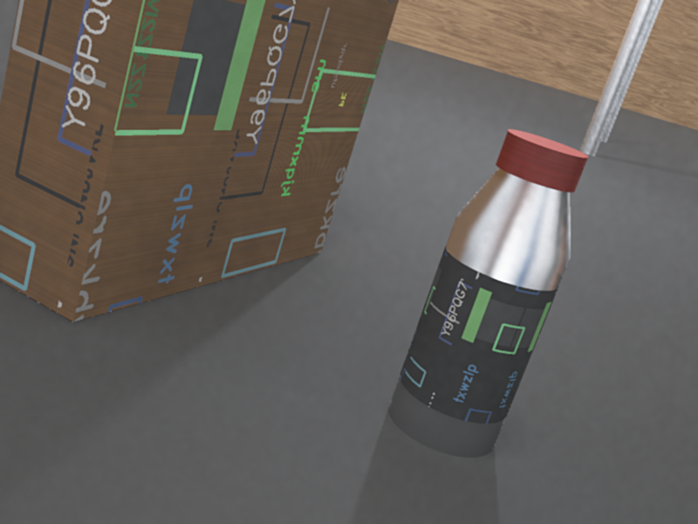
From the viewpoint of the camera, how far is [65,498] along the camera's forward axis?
233mm

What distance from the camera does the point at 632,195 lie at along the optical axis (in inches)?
46.37

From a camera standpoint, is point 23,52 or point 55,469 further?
point 23,52

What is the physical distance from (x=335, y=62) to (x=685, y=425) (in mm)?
249

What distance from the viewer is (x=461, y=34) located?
3.458 meters

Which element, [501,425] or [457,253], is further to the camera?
[501,425]

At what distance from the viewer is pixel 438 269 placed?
0.323 metres

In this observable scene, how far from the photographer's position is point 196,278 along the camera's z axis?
0.396 metres

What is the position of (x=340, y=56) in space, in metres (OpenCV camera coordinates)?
(-0.004, -0.103, 0.432)

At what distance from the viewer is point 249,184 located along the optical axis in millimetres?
403

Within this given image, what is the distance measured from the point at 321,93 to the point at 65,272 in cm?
16.4

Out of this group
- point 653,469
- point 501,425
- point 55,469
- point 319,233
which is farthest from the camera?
point 319,233

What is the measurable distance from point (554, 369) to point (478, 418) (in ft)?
0.446

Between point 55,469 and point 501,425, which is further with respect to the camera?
point 501,425

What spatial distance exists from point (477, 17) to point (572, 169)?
10.913 ft

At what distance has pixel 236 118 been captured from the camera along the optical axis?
0.371m

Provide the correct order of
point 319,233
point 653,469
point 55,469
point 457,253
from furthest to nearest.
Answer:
point 319,233
point 653,469
point 457,253
point 55,469

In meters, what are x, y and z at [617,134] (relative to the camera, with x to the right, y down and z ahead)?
(0.682, -0.323, 2.191)

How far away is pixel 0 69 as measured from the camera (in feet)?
2.350

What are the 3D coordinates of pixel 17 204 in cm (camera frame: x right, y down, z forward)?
(-12.8, -2.2, 33.4)

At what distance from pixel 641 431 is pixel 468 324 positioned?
0.142 meters

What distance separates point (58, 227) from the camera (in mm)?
326

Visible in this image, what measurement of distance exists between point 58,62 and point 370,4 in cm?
17.9
